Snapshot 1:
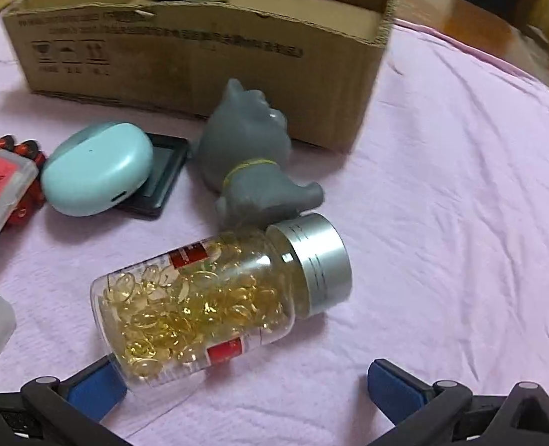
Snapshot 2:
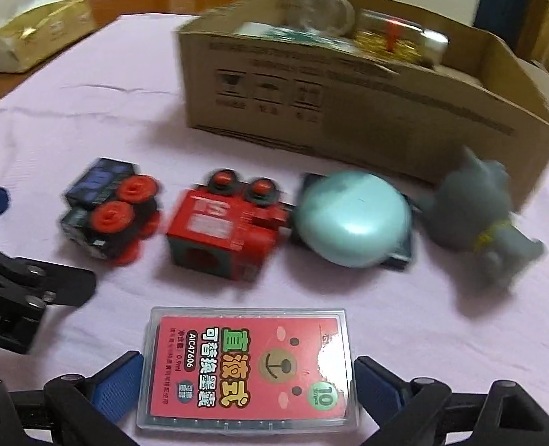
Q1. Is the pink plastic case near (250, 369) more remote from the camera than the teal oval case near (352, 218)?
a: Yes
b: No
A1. b

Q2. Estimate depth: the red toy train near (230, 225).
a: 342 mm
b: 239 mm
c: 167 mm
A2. c

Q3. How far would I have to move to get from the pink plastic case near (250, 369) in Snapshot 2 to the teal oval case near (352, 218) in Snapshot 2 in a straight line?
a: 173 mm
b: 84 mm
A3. b

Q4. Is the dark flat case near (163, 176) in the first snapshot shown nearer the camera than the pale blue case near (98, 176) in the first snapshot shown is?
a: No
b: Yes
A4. a

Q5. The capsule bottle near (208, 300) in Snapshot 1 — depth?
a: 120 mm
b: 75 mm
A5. a

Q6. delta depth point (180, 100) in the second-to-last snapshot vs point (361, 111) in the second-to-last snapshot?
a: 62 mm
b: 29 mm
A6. b

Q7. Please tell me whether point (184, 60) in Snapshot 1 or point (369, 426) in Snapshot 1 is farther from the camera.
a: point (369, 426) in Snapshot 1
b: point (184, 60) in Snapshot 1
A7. b

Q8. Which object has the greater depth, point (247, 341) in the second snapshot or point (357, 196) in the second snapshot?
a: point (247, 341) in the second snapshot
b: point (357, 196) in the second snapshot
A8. b

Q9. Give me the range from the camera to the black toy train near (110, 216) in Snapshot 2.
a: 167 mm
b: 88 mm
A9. a

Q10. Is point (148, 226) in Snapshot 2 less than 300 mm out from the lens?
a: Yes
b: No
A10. a

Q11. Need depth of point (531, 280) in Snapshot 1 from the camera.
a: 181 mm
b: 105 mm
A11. a

